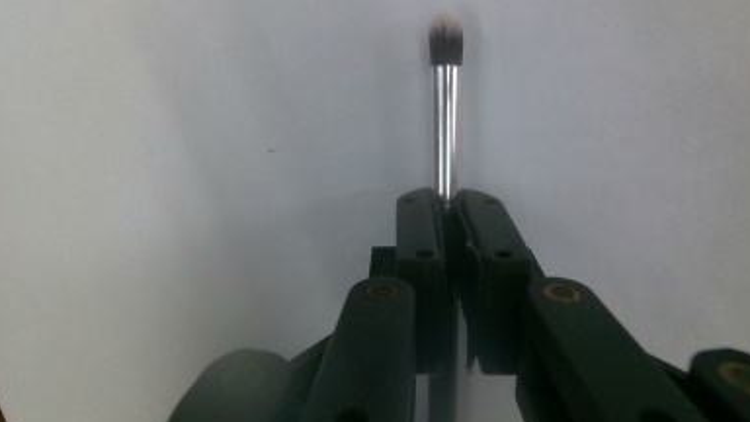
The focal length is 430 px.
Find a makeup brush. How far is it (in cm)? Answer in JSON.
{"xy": [446, 28], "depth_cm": 10.1}
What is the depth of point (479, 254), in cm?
7.3
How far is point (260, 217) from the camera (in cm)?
11.3
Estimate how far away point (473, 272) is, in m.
0.075
